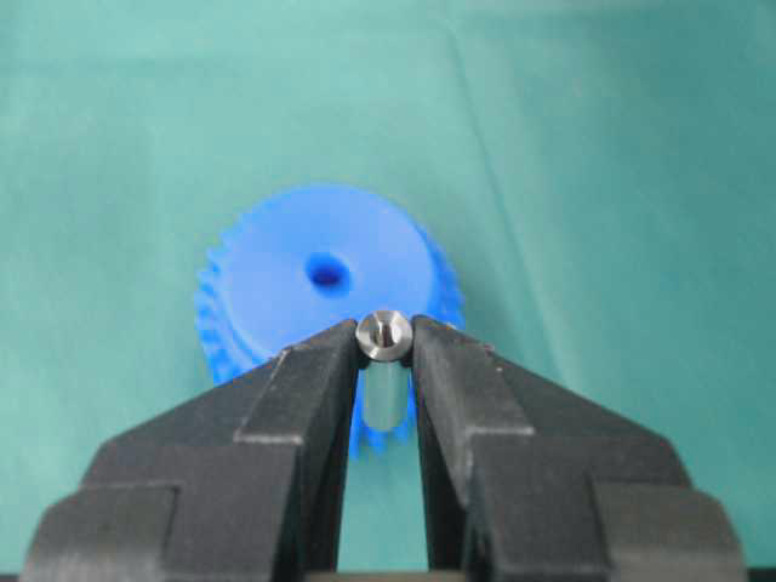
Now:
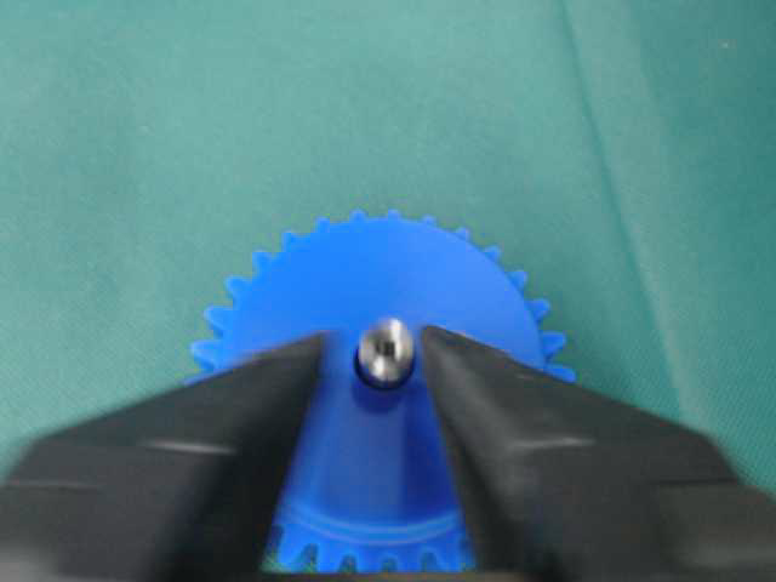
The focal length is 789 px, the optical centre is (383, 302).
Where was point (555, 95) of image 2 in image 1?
[458, 111]
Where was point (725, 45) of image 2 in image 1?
[581, 77]
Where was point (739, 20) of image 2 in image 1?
[591, 60]
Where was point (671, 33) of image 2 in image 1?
[542, 69]
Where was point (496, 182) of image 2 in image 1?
[415, 169]
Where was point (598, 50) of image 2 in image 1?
[489, 81]
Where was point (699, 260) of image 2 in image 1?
[560, 217]
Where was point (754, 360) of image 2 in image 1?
[600, 282]
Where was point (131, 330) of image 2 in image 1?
[149, 270]
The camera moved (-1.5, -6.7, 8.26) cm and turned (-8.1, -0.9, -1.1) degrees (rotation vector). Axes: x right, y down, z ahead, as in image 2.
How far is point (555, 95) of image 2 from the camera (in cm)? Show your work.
Same point in image 1: (458, 111)
Lens distortion: small
With the camera's turn undone = (458, 111) rotated by (8.1, 0.9, 1.1) degrees = (479, -11)
Shift in y = -11 - 95 = -106 px
Pixels from centre = -11 - 302 = -313 px
Depth = (focal length · move down - pixels from centre · move ahead) / shift = (789 · (-6.7) - (-313) · 8.26) / (-106) = (-5286.3 - (-2585.38)) / (-106) = -2700.92 / (-106) = 25.5 cm
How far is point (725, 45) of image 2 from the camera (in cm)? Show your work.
Same point in image 1: (581, 77)
Lens distortion: small
With the camera's turn undone = (581, 77) rotated by (8.1, 0.9, 1.1) degrees = (611, -47)
Shift in x = 611 - 725 = -114 px
Pixels from centre = 611 - 383 = 228 px
Depth = (focal length · move right - pixels from centre · move ahead) / shift = (789 · (-1.5) - 228 · 8.26) / (-114) = (-1183.5 - 1883.28) / (-114) = -3066.78 / (-114) = 26.9 cm
